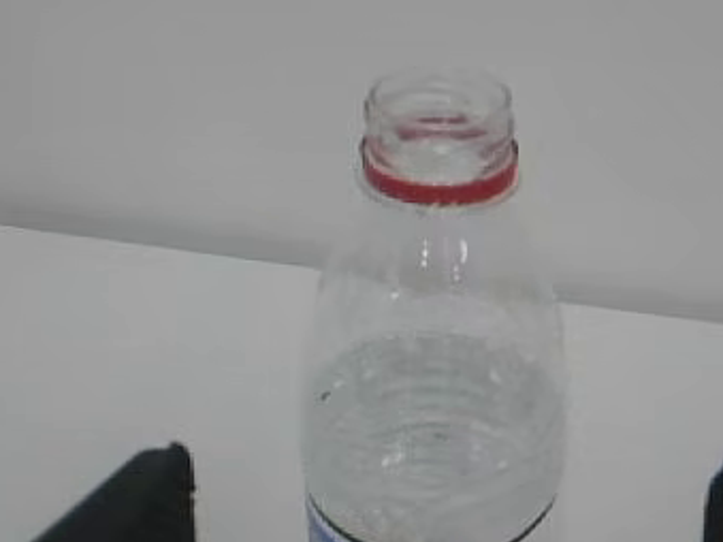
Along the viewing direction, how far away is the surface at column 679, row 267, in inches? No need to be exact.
20 inches
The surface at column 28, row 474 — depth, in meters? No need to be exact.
0.43 meters
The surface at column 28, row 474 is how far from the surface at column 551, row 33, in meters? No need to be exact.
0.29 meters
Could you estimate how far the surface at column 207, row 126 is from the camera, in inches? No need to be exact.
21 inches
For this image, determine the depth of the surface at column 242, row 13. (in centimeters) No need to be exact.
50 centimeters
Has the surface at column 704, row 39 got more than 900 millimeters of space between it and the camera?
no
